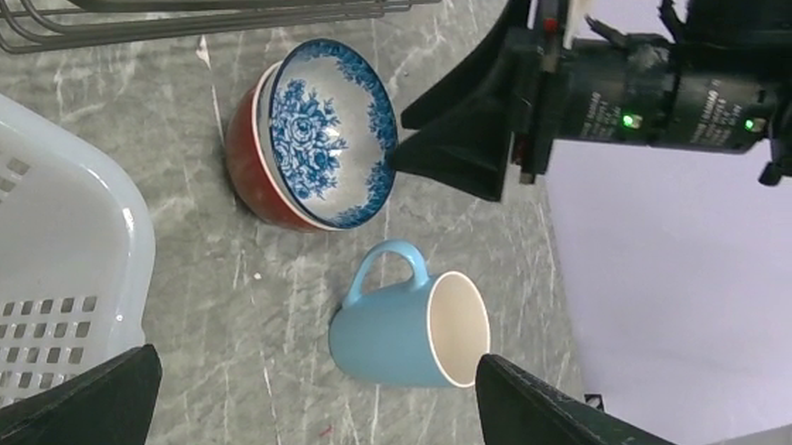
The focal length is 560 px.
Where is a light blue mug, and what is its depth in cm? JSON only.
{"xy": [416, 331], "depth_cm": 36.9}
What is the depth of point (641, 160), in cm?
78.5
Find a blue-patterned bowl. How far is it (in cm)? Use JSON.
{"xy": [331, 119], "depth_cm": 40.3}
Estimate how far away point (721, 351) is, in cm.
75.7
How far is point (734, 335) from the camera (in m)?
0.745
